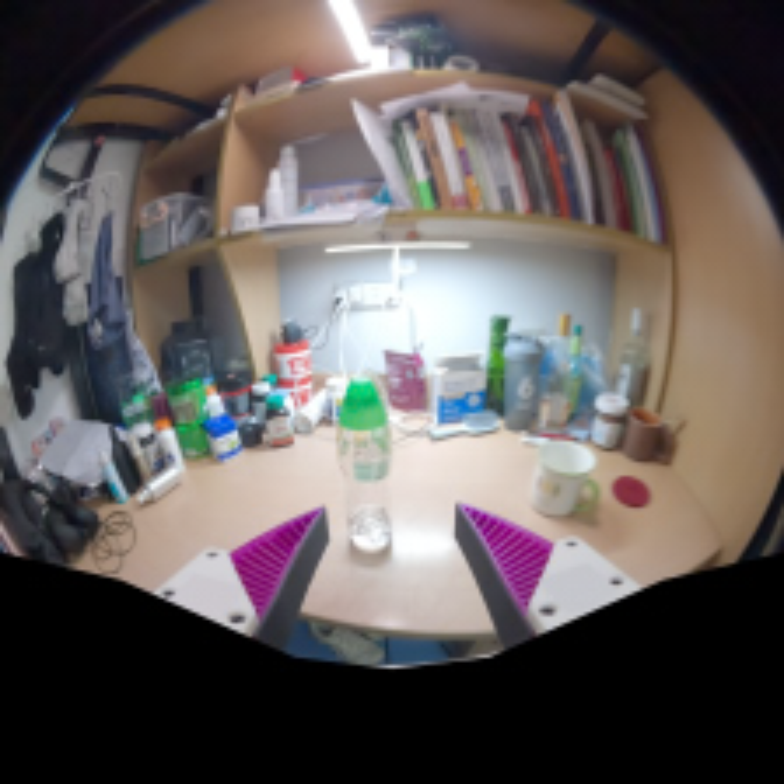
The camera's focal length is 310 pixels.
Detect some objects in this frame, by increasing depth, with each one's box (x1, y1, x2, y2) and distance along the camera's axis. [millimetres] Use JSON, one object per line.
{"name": "clear bottle with green cap", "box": [336, 374, 392, 553], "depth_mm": 319}
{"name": "white mug", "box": [532, 441, 598, 514], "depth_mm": 373}
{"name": "red round coaster", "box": [612, 476, 651, 508], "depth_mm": 408}
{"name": "book", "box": [416, 108, 452, 210], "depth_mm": 417}
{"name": "book", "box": [472, 108, 514, 214], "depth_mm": 418}
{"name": "book", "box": [430, 112, 469, 210], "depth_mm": 450}
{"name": "book", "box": [448, 116, 483, 210], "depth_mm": 463}
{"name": "book", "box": [455, 108, 500, 210], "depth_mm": 473}
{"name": "book", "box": [399, 119, 434, 210], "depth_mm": 477}
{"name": "white mug", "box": [231, 203, 259, 234], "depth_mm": 492}
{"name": "gray water bottle", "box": [504, 332, 542, 430], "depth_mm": 598}

